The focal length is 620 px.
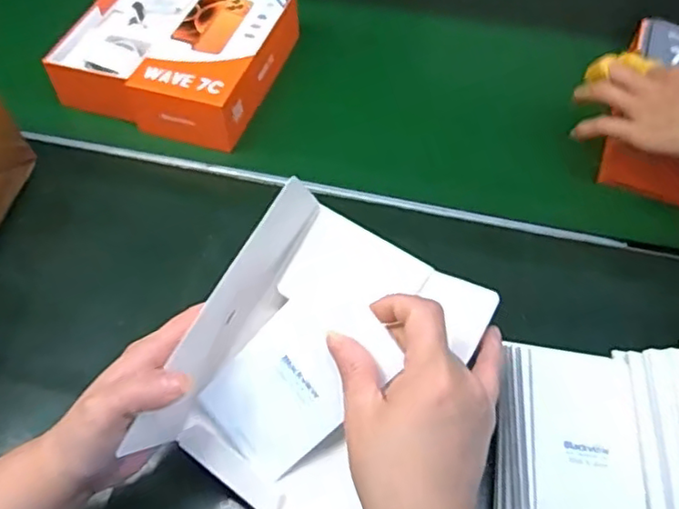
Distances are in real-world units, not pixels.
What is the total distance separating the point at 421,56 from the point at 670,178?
0.872ft

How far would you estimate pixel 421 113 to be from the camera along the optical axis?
0.611 meters

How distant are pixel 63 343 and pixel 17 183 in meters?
0.160

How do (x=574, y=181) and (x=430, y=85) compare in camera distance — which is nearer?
(x=574, y=181)

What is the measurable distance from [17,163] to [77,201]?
57 millimetres

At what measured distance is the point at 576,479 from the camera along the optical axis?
0.359 metres

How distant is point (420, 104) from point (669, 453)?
1.251 feet

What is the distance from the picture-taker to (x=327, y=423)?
336 millimetres

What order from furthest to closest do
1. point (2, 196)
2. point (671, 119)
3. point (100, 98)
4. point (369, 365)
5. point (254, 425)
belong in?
point (100, 98), point (2, 196), point (671, 119), point (254, 425), point (369, 365)

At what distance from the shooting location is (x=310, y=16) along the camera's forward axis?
0.670 meters

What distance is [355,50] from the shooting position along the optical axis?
2.129 feet

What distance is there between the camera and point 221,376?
1.173 ft

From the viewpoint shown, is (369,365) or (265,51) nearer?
(369,365)

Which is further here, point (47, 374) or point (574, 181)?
point (574, 181)

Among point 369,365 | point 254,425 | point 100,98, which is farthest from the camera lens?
point 100,98

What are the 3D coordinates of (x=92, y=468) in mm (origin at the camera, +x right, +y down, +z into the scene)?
(-125, 108, 315)

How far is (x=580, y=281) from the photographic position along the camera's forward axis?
470 millimetres

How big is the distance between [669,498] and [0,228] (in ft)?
1.727

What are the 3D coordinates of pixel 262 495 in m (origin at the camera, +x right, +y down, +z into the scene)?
(-0.043, 0.136, 0.352)

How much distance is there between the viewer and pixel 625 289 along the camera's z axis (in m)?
0.468

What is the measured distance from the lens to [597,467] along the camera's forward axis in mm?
367

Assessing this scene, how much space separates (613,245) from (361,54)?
12.38 inches

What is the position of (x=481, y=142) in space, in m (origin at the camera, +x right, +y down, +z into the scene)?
(0.132, -0.105, 0.585)
